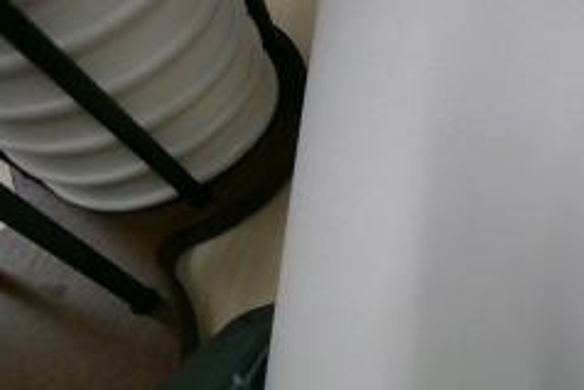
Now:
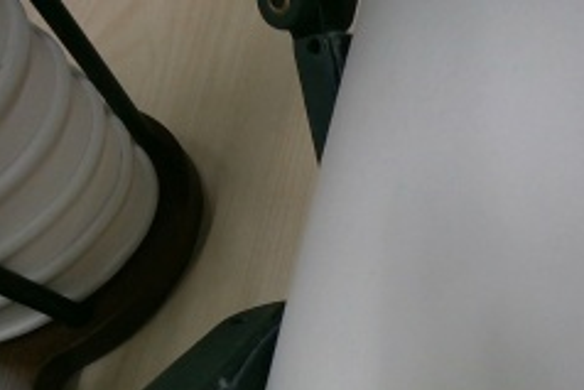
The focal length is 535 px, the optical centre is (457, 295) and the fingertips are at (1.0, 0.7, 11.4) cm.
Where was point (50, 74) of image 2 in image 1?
out of view
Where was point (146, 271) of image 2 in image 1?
[261, 164]
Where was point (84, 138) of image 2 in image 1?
[228, 29]
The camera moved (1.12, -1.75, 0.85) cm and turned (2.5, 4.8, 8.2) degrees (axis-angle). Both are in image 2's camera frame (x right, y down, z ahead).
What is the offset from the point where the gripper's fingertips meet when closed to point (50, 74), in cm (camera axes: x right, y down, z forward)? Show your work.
Match in image 1: out of view, so can't triangulate
Estimated depth ≈ 13.3 cm
Right of the camera = (x - centre x) * depth / focal length = (50 - 457) * 13.3 / 535 = -10.1 cm
Down from the camera = (y - centre y) * depth / focal length = (74 - 295) * 13.3 / 535 = -5.5 cm
From the fingertips = (right, down, depth) - fingertips = (-10.1, -5.5, 13.3) - (1.0, 0.7, 11.4) = (-11.1, -6.2, 1.9) cm
Between the fingers? no
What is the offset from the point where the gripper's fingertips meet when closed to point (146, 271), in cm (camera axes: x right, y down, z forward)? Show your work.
Match in image 1: (261, 164)
Lens distortion: small
Corrected for the turn = (261, 164) rotated by (-2.5, -4.8, -8.2) degrees = (195, 217)
Shift in y = 217 - 271 = -54 px
Pixels from centre = 217 - 295 = -78 px
Depth = (focal length * move down - pixels from centre * move ahead) / shift = (535 * (-1.75) - (-78) * 0.85) / (-54) = (-936.25 - (-66.3)) / (-54) = -869.95 / (-54) = 16.1 cm
Right of the camera = (x - centre x) * depth / focal length = (146 - 457) * 16.1 / 535 = -9.4 cm
Down from the camera = (y - centre y) * depth / focal length = (271 - 295) * 16.1 / 535 = -0.7 cm
From the fingertips = (right, down, depth) - fingertips = (-9.4, -0.7, 16.1) - (1.0, 0.7, 11.4) = (-10.4, -1.4, 4.7) cm
Between the fingers? no
